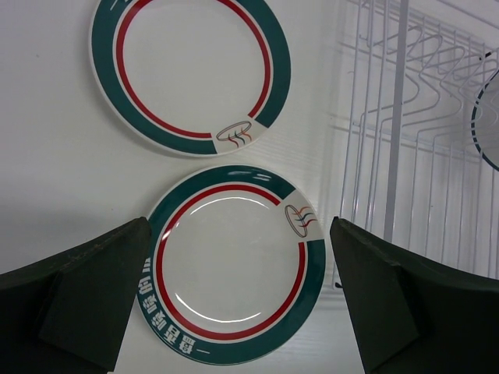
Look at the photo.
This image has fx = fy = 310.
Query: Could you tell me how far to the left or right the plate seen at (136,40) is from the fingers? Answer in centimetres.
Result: left 10.5 centimetres
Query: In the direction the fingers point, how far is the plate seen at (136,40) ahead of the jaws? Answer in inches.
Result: about 8.7 inches
